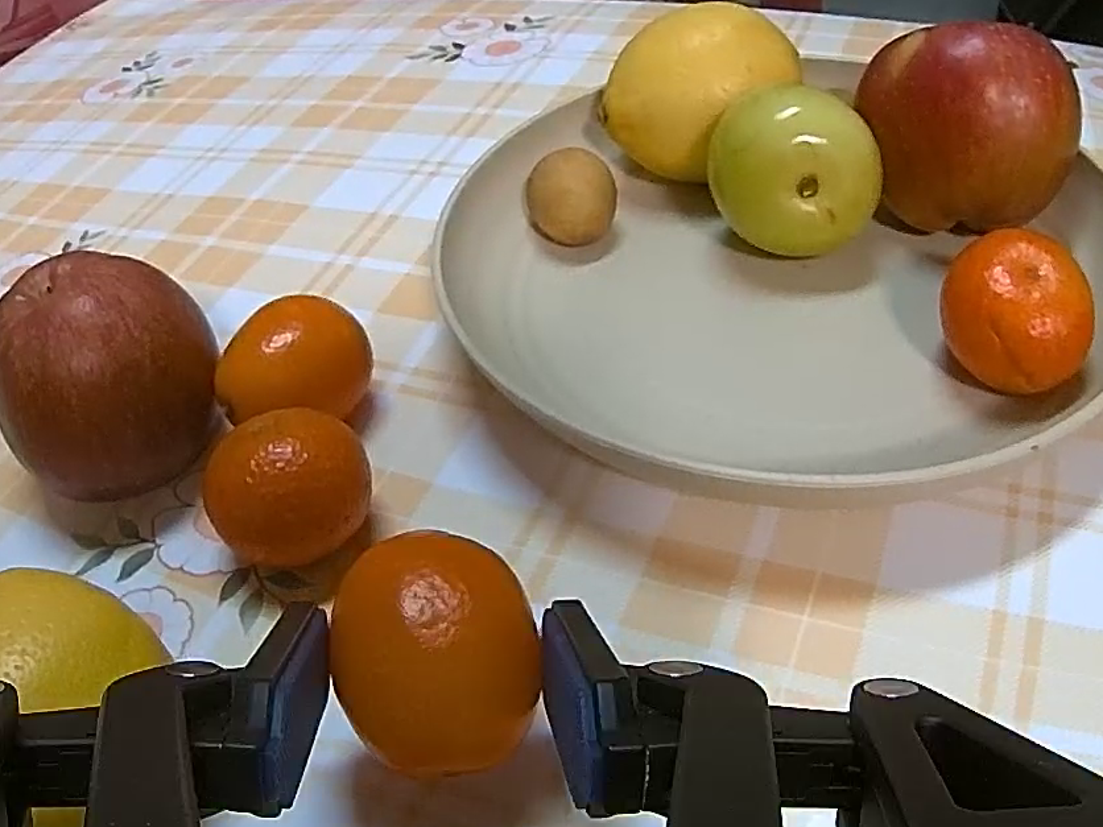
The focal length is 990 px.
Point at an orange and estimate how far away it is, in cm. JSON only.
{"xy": [432, 641], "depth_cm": 13.8}
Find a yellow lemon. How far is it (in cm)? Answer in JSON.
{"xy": [44, 629], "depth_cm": 15.9}
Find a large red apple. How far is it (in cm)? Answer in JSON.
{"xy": [967, 106], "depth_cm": 22.0}
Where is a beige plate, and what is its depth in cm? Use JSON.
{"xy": [703, 362], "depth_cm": 24.0}
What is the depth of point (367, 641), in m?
0.141
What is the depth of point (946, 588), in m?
0.180
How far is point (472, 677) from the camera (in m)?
0.137
